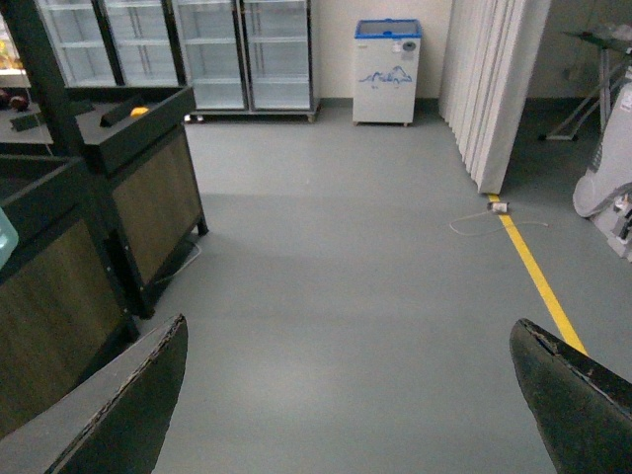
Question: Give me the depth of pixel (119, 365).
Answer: Maybe 7.7 centimetres.

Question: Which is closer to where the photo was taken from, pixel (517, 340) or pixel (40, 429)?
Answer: That's pixel (40, 429).

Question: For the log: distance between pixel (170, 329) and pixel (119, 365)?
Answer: My estimate is 1.4 centimetres.

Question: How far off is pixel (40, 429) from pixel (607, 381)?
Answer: It's about 10.1 centimetres.

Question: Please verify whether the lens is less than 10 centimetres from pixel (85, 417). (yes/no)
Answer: Yes.

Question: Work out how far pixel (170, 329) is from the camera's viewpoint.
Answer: Around 8.9 centimetres.

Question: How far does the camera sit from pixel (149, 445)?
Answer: It's 8.2 centimetres away.

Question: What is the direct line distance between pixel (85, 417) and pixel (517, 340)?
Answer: Just about 9.4 centimetres.

